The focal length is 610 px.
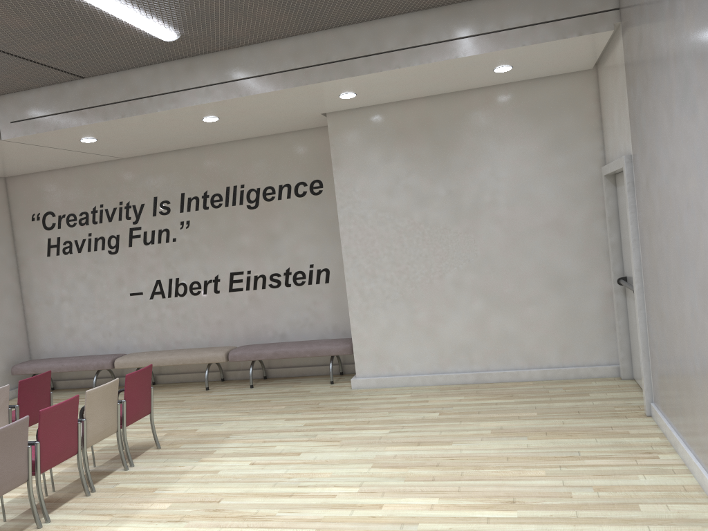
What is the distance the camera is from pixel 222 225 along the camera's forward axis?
9081mm

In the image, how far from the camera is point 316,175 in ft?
28.4

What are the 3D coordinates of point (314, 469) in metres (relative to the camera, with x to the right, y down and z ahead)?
(-0.34, 1.75, 5.27)

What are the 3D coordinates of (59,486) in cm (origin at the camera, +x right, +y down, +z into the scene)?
(-267, 200, 556)

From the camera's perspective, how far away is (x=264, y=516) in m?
4.47

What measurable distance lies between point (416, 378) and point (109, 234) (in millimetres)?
5334

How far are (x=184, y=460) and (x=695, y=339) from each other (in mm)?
4509

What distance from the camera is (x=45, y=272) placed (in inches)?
390

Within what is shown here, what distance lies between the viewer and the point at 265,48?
6.21 metres

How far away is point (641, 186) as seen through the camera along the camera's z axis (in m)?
5.23

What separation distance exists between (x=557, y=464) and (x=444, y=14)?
411cm

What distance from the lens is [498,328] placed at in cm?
738

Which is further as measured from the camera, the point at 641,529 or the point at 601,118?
the point at 601,118

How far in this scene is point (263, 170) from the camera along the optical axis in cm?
885

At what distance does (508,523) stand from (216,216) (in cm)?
642

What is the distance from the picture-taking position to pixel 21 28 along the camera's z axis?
16.9 feet

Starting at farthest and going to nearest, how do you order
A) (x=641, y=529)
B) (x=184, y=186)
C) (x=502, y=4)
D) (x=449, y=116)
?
(x=184, y=186), (x=449, y=116), (x=502, y=4), (x=641, y=529)

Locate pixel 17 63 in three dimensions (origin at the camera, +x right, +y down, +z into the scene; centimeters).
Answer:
(-330, -199, 601)

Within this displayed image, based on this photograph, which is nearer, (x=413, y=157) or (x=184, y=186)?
(x=413, y=157)

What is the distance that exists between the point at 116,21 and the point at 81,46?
2.40 ft

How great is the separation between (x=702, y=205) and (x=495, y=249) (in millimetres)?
3709

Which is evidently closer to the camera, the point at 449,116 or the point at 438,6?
the point at 438,6

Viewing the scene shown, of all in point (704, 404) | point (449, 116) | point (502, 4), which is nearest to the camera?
point (704, 404)
